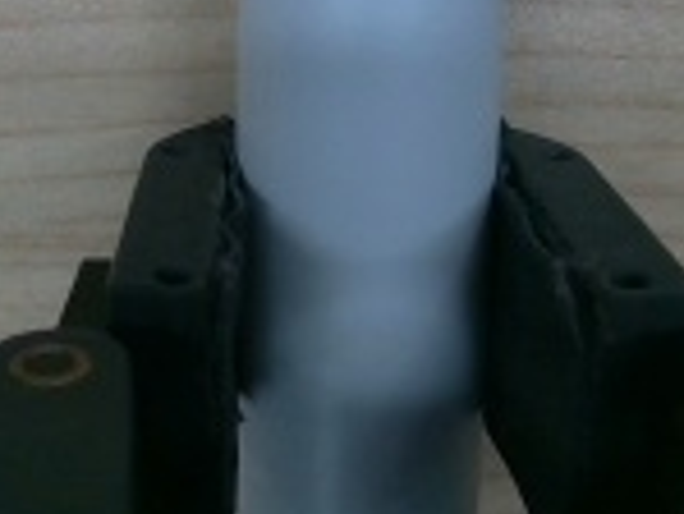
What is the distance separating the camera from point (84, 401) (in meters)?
0.07

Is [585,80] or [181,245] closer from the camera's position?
[181,245]

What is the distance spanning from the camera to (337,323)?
8.4 centimetres

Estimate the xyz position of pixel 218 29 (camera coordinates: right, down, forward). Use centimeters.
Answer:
(-1.3, -2.4, 10.3)

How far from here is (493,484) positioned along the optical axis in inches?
4.26

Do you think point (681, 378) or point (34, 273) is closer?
point (681, 378)

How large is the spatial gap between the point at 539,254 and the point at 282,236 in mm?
21

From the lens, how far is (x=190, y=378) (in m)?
0.07

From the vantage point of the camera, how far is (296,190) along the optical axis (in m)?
0.08

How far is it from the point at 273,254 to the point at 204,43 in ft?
0.10

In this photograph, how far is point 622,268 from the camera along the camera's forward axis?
7.6 centimetres

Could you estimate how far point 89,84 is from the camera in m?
0.10

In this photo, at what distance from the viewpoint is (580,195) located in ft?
0.27

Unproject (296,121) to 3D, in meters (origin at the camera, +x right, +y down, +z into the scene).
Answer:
(-0.004, -0.011, 0.081)

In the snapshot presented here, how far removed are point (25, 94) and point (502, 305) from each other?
0.177 feet

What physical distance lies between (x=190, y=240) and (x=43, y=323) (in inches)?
1.66

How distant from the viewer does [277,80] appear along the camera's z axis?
81mm

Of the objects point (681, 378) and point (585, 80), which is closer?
point (681, 378)

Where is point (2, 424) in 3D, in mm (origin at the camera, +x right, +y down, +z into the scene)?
(-22, 11, 64)

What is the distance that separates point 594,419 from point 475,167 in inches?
0.87
